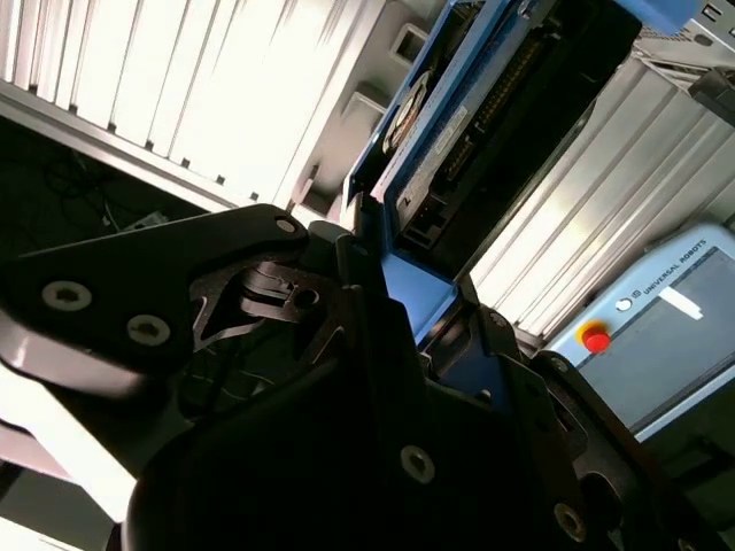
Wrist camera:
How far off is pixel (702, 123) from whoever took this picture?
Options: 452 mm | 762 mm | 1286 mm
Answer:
452 mm
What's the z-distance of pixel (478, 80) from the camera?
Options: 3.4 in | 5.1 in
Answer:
5.1 in
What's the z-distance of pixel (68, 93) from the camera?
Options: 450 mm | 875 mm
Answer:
450 mm
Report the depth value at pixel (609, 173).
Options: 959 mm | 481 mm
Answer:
481 mm
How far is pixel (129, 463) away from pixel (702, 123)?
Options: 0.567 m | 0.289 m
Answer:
0.567 m
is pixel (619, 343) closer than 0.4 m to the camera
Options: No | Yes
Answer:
No
